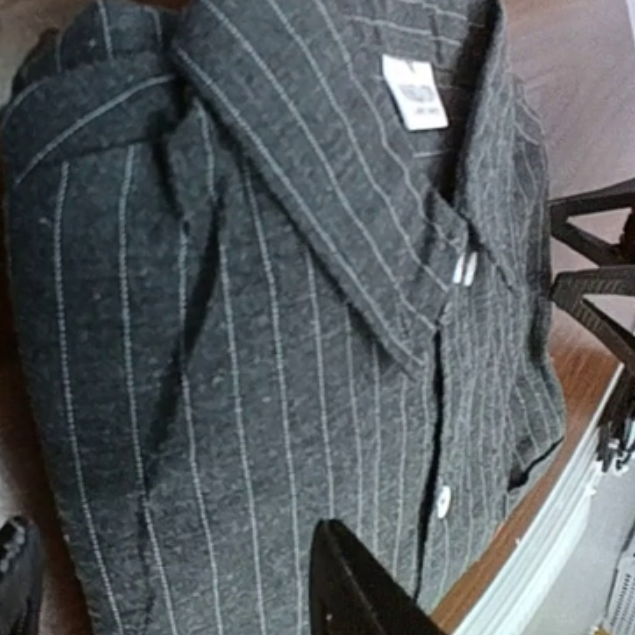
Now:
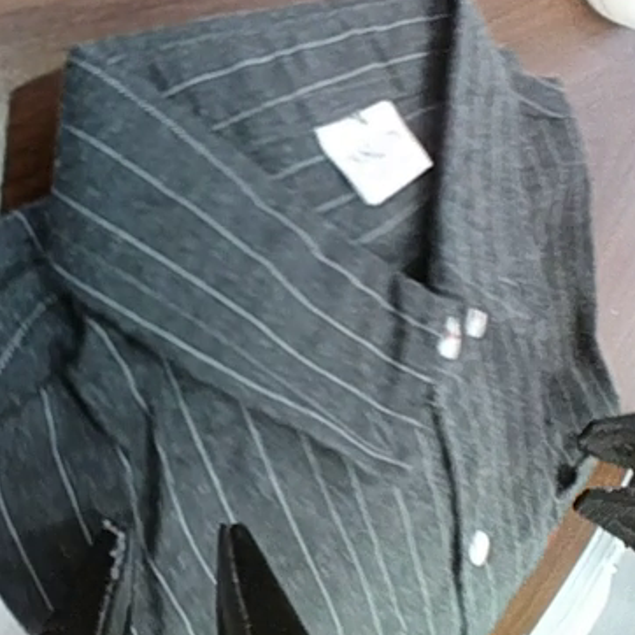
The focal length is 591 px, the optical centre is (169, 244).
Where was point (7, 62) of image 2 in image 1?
out of view
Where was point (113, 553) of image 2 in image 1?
on the gripper
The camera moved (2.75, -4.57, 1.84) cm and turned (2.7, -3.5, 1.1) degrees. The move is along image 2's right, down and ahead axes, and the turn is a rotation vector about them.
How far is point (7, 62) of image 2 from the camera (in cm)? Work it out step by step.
Match in image 1: out of view, so can't triangulate
Depth: about 12.6 cm
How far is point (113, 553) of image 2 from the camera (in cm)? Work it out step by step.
Match in image 1: it moves with the camera, so can't triangulate
Depth: about 8.1 cm
